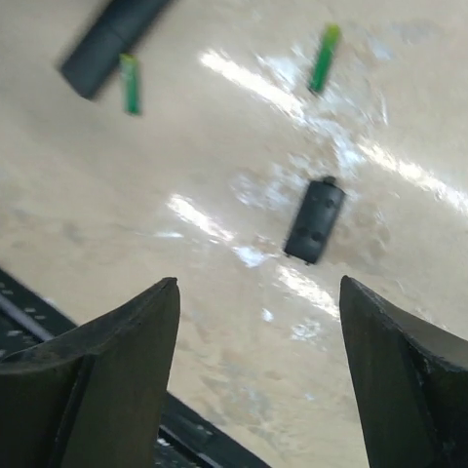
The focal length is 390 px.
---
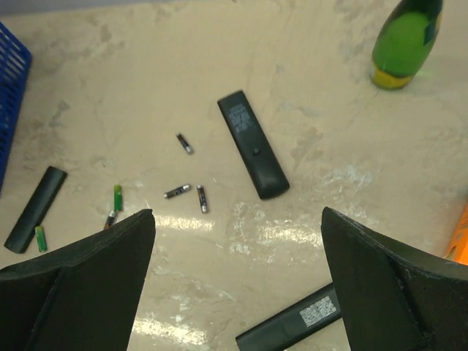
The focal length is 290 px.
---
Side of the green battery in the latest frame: left.
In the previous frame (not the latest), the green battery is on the right.
